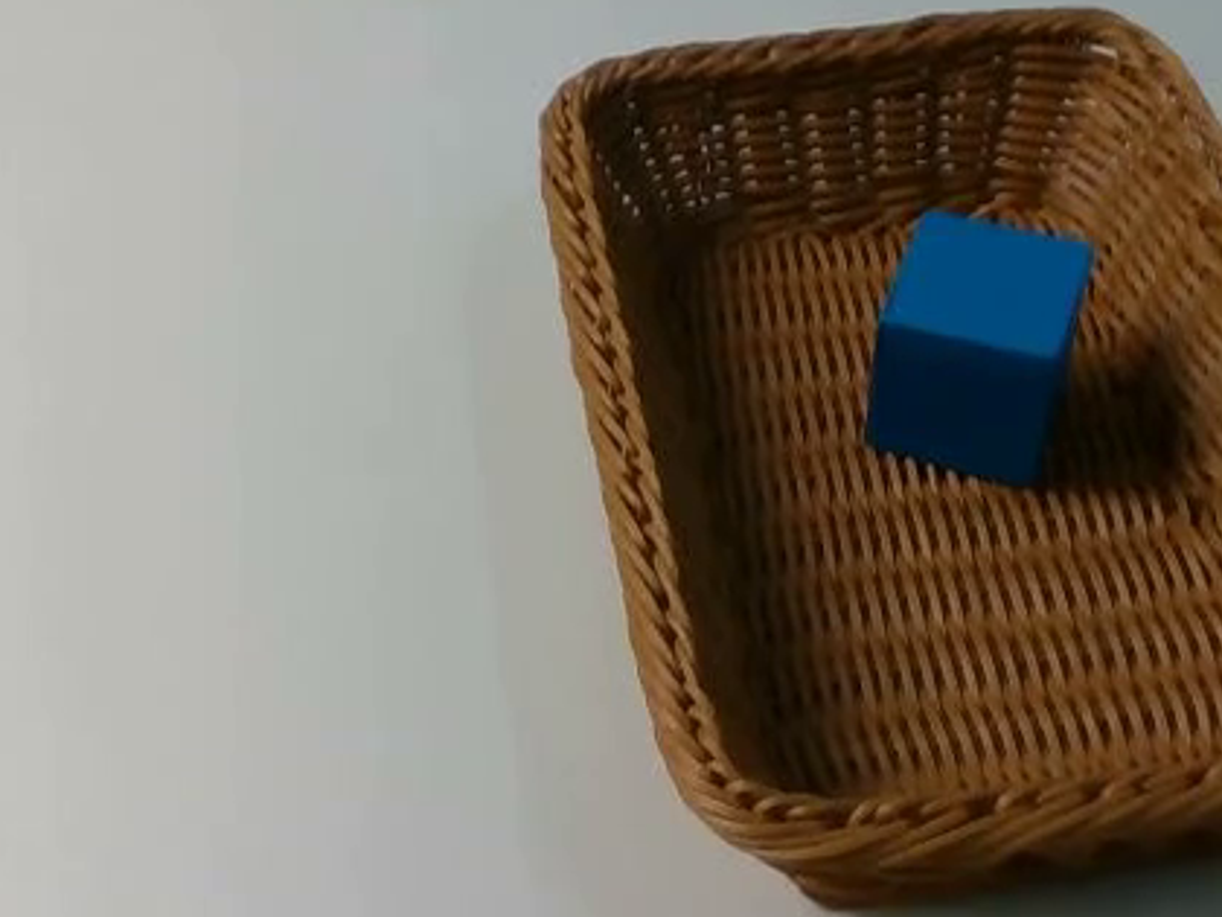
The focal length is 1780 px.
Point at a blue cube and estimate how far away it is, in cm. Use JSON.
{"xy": [984, 301], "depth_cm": 48.1}
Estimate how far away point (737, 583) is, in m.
0.488
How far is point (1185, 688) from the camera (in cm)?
46.2
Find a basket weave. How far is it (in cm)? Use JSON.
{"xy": [926, 679], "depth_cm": 46.6}
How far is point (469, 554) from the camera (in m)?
0.513
